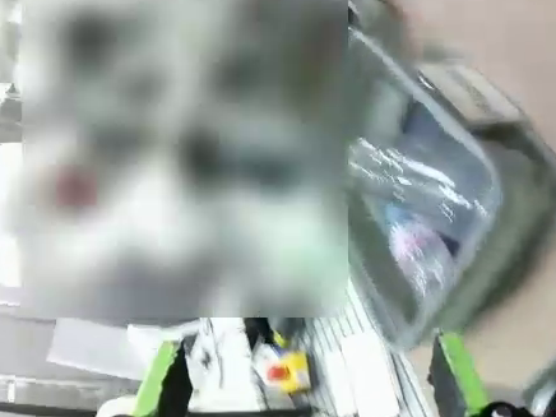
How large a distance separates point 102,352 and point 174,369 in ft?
3.551

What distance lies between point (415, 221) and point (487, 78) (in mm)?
180

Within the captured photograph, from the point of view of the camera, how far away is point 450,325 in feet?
1.315

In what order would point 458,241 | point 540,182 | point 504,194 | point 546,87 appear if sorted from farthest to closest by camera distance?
point 458,241, point 546,87, point 540,182, point 504,194

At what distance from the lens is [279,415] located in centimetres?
73.9

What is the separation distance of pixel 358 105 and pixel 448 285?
292mm

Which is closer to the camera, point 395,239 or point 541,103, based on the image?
point 541,103

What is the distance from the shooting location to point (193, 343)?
133.0cm

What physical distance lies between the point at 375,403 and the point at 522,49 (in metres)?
0.587

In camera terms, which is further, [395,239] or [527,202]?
[395,239]

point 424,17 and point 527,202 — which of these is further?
point 424,17

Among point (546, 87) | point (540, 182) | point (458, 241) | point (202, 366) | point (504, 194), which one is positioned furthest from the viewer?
point (202, 366)

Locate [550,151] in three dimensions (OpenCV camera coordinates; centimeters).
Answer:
(24.7, -5.3, 36.7)

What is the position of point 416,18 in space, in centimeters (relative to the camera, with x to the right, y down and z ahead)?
(18.4, -25.7, 56.6)

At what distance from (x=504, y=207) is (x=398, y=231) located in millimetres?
198

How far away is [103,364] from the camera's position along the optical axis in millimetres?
985

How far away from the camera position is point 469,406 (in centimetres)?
9.6

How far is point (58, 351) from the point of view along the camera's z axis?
0.957m

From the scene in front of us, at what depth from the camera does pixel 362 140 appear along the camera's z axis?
606 mm

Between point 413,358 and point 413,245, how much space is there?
154 mm

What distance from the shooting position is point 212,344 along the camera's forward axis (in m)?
1.267

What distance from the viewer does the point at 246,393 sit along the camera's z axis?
1049 mm

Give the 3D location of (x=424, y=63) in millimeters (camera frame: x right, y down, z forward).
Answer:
(185, -187, 550)
